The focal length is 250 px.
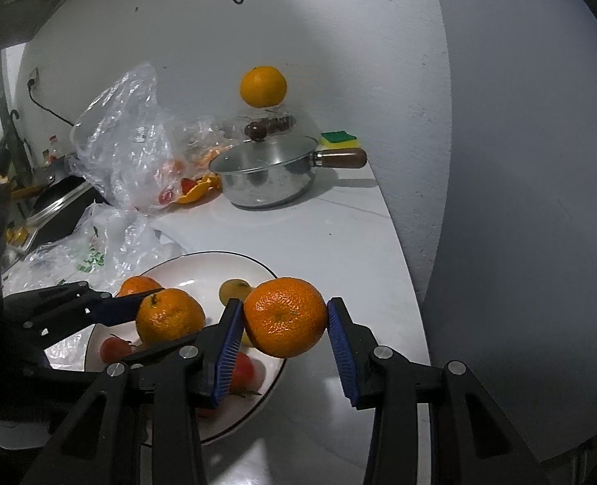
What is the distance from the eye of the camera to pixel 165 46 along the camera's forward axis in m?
0.449

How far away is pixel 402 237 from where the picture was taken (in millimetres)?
722

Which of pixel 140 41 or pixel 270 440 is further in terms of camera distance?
pixel 140 41

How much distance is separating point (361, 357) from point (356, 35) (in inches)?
24.35

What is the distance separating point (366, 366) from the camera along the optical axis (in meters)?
0.073

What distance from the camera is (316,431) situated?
0.120 m

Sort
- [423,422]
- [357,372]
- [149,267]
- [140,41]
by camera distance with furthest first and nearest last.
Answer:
[140,41], [149,267], [423,422], [357,372]

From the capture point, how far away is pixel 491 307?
0.959 ft

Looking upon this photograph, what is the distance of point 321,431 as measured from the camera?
120mm

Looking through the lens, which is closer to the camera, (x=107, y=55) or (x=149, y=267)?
(x=149, y=267)

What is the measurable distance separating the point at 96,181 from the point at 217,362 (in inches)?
22.76

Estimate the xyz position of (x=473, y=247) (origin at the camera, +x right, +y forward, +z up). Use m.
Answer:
(0.287, 0.344, -0.009)

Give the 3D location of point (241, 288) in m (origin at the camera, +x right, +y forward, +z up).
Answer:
(-0.044, 0.191, -0.036)

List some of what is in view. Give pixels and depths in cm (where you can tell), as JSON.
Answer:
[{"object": "sponge", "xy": [340, 138], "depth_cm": 52.3}, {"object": "dark pan", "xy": [62, 207]}, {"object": "orange", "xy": [263, 86], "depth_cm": 40.9}, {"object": "lidded steel saucepan", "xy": [268, 174], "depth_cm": 31.1}, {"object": "clear container", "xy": [272, 123]}]

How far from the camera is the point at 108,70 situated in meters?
0.475

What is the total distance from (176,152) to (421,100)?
21.80 inches

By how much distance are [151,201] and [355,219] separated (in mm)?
333

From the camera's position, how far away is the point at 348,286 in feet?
0.702
